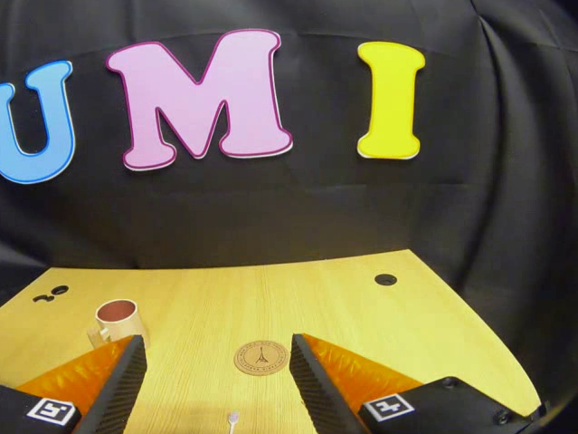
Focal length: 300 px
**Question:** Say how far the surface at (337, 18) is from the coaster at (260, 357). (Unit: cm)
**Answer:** 75.4 centimeters

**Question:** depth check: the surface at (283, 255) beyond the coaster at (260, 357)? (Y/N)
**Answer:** Y.

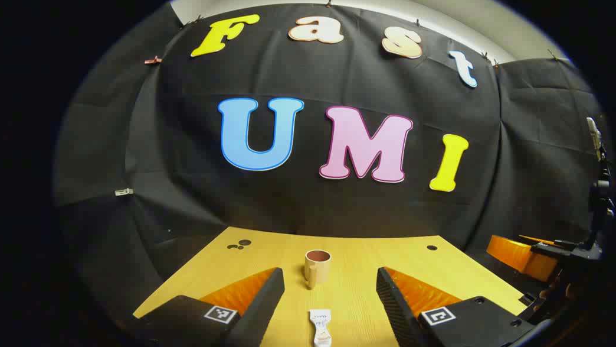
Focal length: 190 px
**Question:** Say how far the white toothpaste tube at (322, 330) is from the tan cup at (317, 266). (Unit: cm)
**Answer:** 20.9 centimeters

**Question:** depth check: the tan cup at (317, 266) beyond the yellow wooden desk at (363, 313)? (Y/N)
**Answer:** Y.

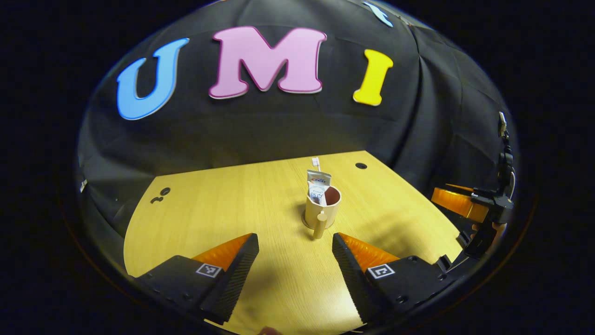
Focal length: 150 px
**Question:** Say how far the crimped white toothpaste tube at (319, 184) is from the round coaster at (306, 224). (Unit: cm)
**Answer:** 13.4 centimeters

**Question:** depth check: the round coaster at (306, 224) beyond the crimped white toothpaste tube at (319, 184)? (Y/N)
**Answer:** Y.

